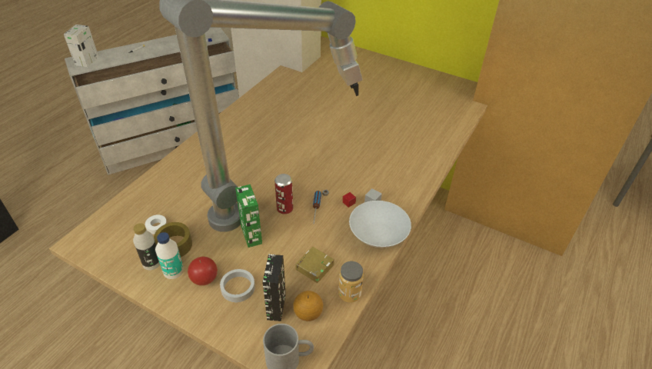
What's the camera depth reading for the surface at column 512, row 353?
Answer:
198 cm
What's the depth of the box @ column 314, row 264 in this frame?
Answer:
142 cm
camera distance: the can @ column 284, row 194 less than the jar @ column 350, row 281? (Y/N)
Answer:
N
As seen in the photo, which lies farther from the camera: the surface at column 221, row 125 or the surface at column 325, row 47?
Answer:
the surface at column 325, row 47
Find the distance between the surface at column 247, row 11 and the camera.
Answer:
119 cm
What distance separates the surface at column 151, row 250 from the camera?
Answer:
139 cm
The surface at column 330, row 32 is how far from the camera?
Answer:
146 cm
